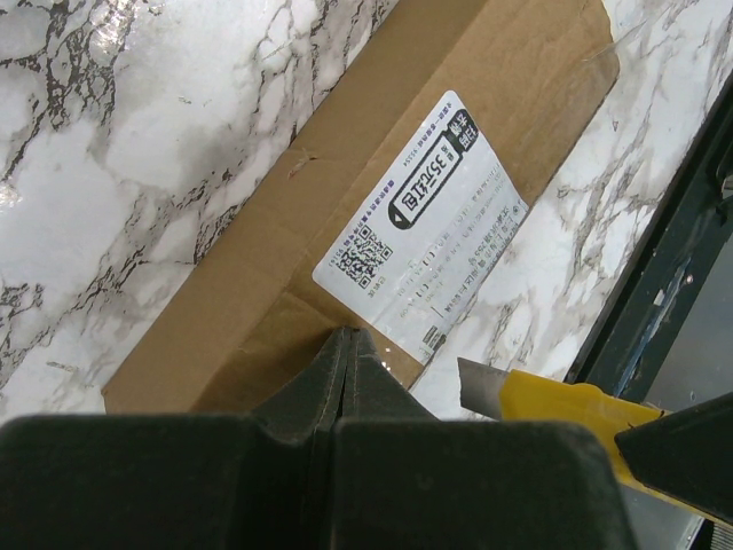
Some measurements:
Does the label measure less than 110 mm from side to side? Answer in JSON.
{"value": true}
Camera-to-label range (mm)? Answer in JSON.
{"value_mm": 154}
